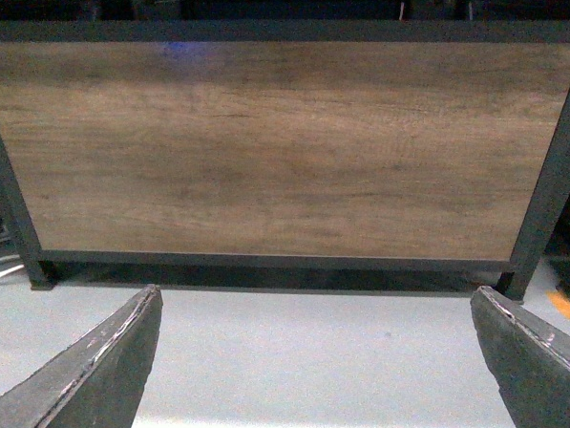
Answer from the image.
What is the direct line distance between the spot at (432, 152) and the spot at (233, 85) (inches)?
13.6
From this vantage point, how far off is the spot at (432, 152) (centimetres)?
64.1
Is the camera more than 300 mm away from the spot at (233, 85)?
yes
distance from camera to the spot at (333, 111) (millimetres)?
606
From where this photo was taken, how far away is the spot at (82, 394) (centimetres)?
6.7
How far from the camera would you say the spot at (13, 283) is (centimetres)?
84.0
